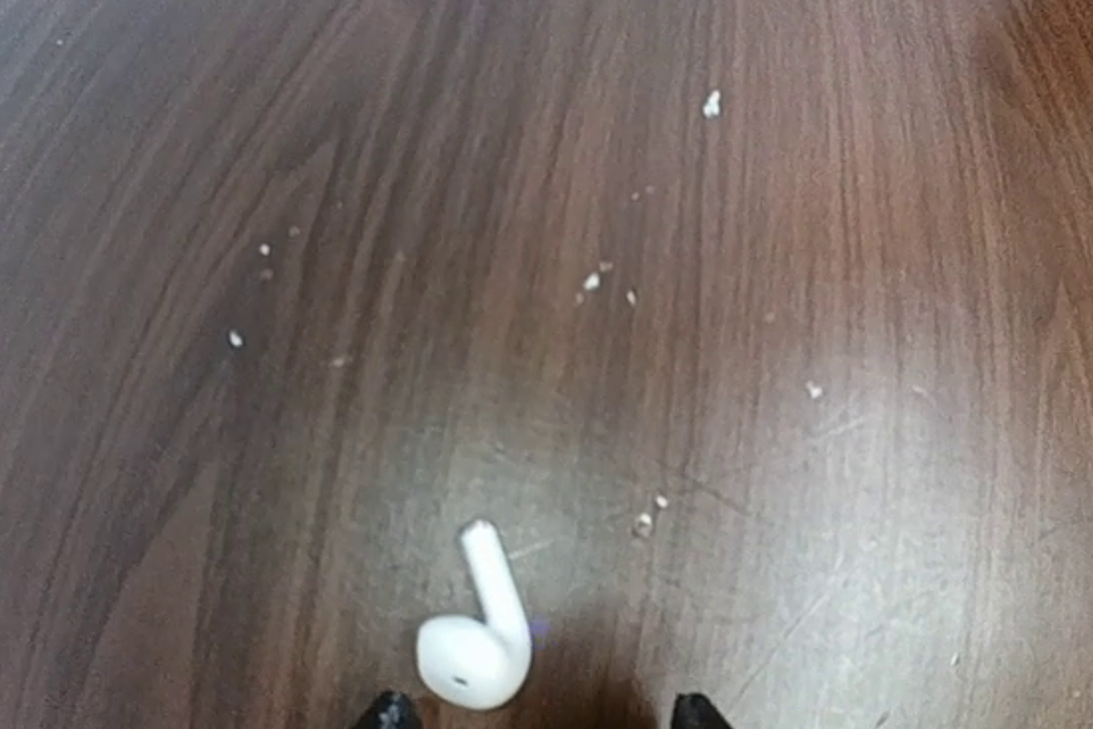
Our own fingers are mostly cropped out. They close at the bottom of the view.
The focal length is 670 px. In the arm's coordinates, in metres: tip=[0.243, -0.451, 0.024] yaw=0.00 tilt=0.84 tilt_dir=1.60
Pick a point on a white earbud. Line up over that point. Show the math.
White earbud: pixel (472, 662)
Going straight down, the gripper lands at: (545, 719)
Error right in the image ≈ -0.012 m
Error up in the image ≈ 0.010 m
Image right, in the arm's axes = (cos(yaw), sin(yaw)) = (cos(0.00), sin(0.00)) = (1.000, 0.000)
Image up, in the arm's axes = (-sin(yaw), cos(yaw)) = (0.000, 1.000)
Move = error right × image right + error up × image up = -0.012 × (1.000, 0.000) + 0.010 × (0.000, 1.000) = (-0.012, 0.010) m
Goal = tip + move = (0.243, -0.451) + (-0.012, 0.010) = (0.231, -0.441) m
Length of the move = √((-0.012)² + 0.010²) = 0.016 m
Lined up to begin with (within 0.02 m)? 0.016 < 0.02, so yes
